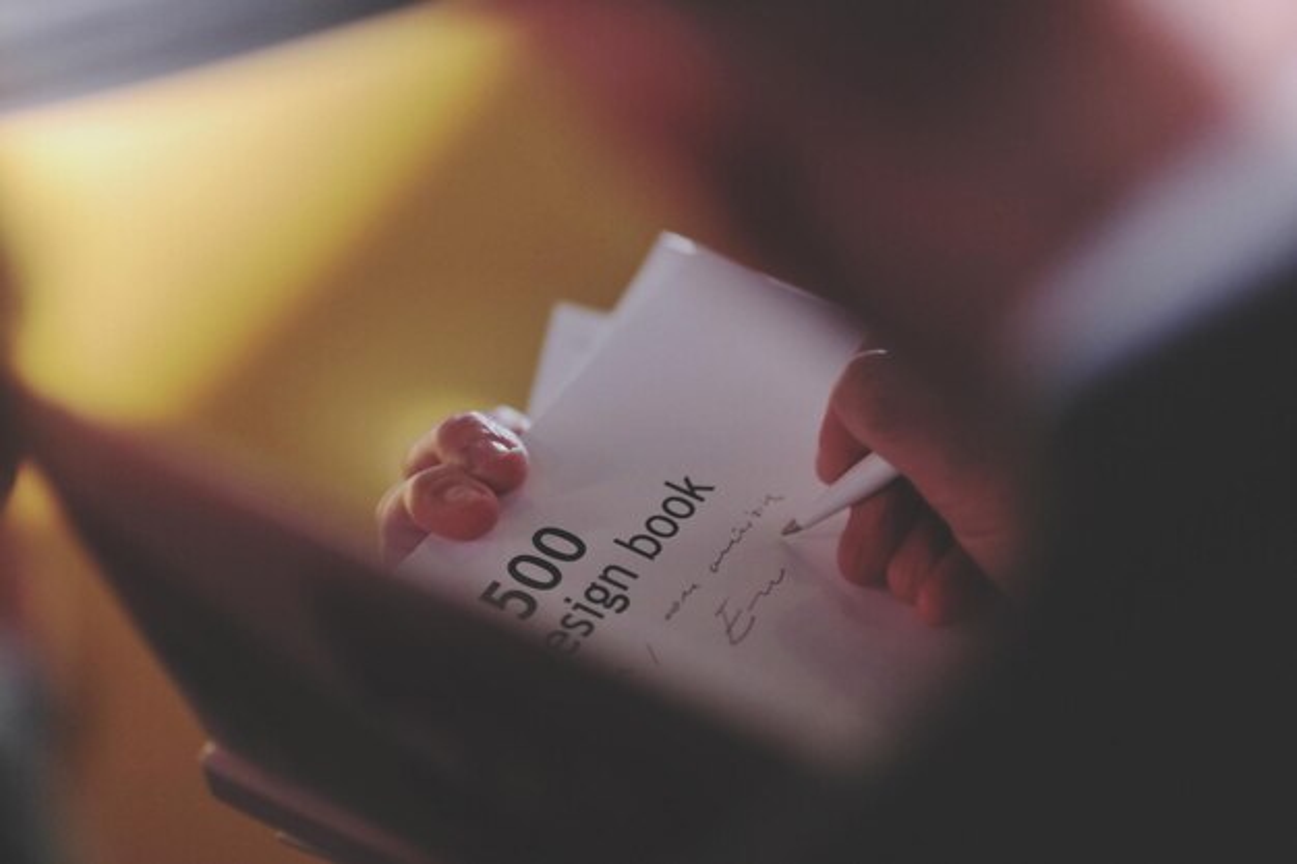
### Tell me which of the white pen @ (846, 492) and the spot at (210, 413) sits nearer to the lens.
the white pen @ (846, 492)

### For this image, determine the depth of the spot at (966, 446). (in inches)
23.7 in

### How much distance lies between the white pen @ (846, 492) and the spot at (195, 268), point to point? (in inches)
12.7 in

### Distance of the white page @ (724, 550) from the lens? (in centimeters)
65.1 cm

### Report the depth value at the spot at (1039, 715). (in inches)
20.2 in

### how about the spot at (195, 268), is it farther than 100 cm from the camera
no

